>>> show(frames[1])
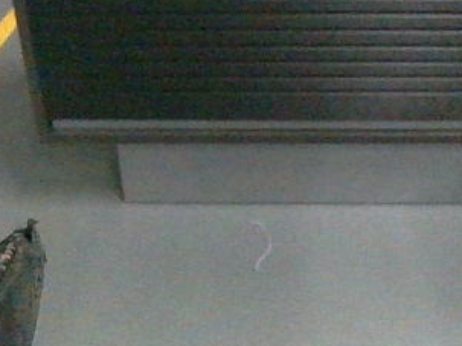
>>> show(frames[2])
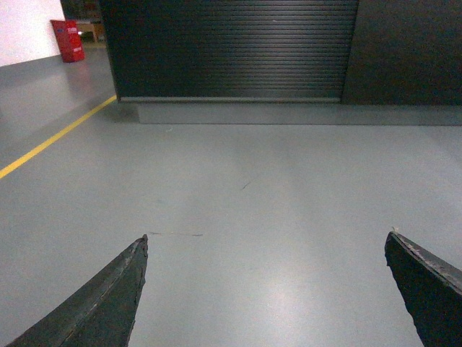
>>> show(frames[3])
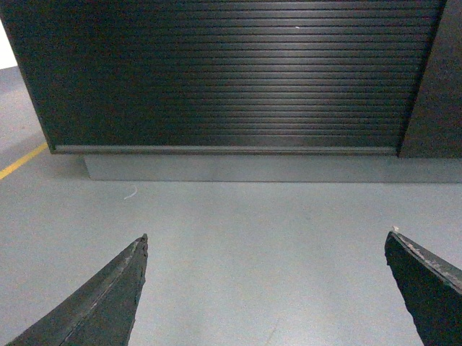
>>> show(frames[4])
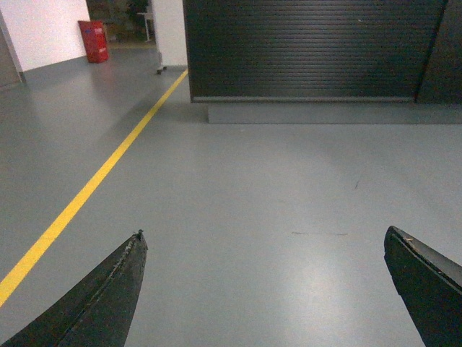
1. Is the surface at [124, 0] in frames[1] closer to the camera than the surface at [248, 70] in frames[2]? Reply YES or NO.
YES.
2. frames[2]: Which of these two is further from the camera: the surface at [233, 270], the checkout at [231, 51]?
checkout at [231, 51]
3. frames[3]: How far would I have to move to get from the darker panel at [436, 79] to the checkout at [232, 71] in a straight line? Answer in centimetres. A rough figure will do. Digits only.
64
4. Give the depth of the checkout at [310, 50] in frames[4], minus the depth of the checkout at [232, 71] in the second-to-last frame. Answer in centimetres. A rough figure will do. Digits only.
70
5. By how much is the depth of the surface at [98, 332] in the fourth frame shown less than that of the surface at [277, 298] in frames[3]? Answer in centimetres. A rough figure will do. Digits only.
66
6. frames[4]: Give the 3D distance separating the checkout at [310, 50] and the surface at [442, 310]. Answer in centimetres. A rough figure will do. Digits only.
176
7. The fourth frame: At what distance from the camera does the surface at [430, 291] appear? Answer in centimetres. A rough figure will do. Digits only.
8
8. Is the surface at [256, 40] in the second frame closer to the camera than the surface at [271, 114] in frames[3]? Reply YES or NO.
NO.
